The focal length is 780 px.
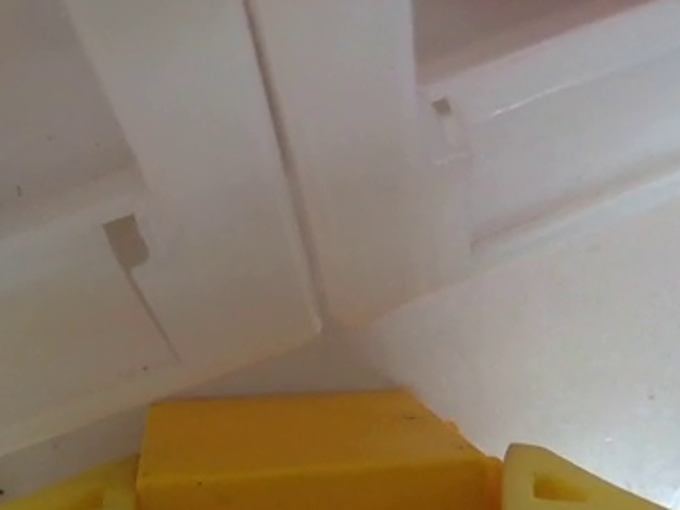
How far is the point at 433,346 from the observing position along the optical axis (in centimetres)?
11.8

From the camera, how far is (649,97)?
0.238 ft

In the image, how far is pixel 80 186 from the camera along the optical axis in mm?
107

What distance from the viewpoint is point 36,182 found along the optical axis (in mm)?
106

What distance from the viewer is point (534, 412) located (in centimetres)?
12.1

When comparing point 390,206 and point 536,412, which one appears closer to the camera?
point 390,206

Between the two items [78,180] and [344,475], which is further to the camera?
[78,180]

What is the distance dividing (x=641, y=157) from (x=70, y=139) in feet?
0.24

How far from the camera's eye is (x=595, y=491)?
0.08 m

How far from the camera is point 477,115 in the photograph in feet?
0.23

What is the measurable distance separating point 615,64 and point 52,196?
7.5 cm

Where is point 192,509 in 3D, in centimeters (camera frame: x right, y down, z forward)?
(-1.5, 2.6, 8.0)

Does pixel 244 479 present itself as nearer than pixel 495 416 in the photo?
Yes

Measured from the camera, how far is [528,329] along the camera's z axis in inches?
4.72

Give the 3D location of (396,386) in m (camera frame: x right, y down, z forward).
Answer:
(0.008, 0.019, 0.117)

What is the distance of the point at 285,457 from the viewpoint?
0.09 m

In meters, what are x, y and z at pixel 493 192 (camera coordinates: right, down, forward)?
(0.014, -0.006, 0.074)
